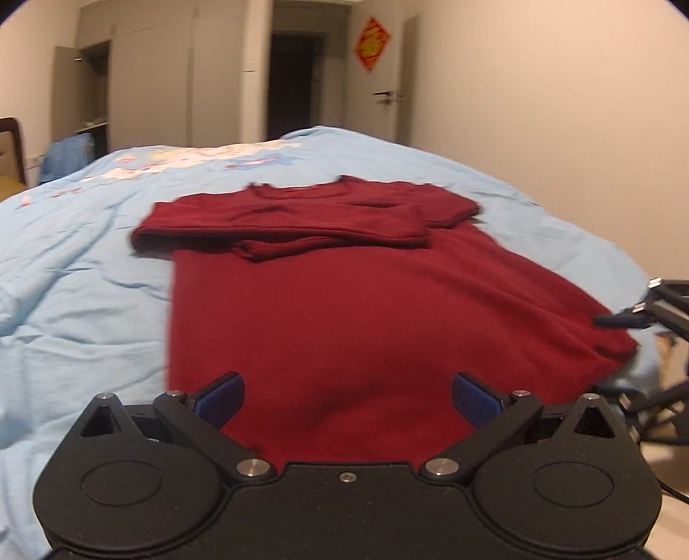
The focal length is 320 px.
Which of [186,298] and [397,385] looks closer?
[397,385]

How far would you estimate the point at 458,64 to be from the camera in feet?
5.81

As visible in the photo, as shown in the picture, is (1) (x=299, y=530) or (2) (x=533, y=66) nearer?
(1) (x=299, y=530)

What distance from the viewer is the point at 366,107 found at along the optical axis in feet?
7.88

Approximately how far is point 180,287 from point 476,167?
2.13 meters

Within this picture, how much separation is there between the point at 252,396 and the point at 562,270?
0.41 meters

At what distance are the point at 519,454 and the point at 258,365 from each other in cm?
15.9

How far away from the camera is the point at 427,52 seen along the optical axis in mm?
2020

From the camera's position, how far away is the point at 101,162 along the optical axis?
113.4cm

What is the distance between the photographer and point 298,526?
4.7 cm

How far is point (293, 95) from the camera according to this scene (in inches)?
150.00

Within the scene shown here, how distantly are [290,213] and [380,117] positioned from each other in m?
2.31

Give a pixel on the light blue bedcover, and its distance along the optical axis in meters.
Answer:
(86, 267), 0.271 meters

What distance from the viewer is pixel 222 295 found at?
245mm

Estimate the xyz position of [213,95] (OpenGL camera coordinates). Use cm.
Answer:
(-123.5, 179.9, -227.6)

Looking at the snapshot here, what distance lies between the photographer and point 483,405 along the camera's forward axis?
108 mm

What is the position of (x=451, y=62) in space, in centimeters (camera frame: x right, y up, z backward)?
(73.2, 173.1, -182.7)

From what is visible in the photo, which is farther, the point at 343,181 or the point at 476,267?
the point at 343,181
